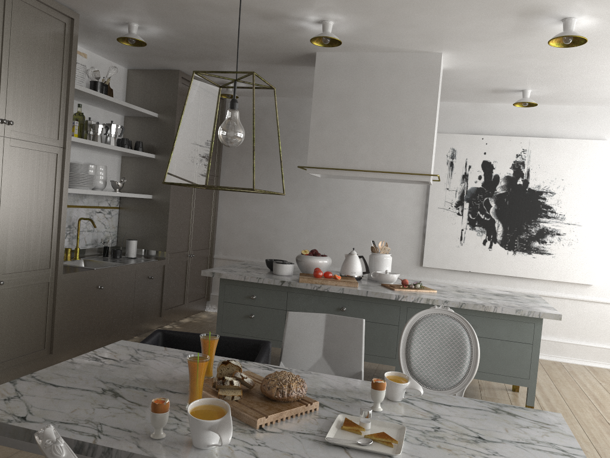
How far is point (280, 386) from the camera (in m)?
1.690
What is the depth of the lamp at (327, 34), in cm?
325.3
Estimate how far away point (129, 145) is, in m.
4.632
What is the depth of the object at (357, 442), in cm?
147.0
